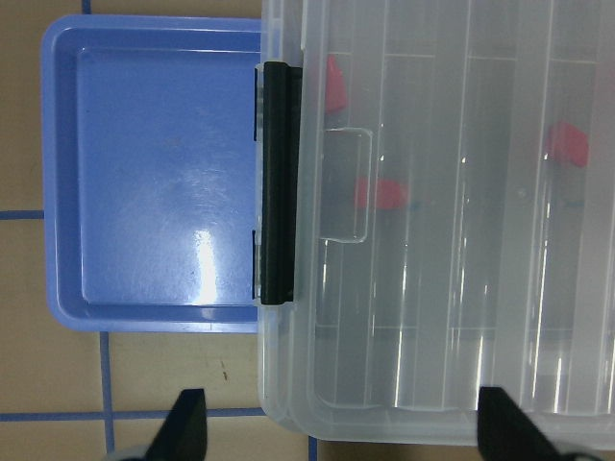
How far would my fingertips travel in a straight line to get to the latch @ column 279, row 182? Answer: 7.7 in
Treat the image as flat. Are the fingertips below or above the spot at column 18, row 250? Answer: below
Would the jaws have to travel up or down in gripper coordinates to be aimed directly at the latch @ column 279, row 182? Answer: up
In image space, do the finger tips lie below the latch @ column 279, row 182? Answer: yes
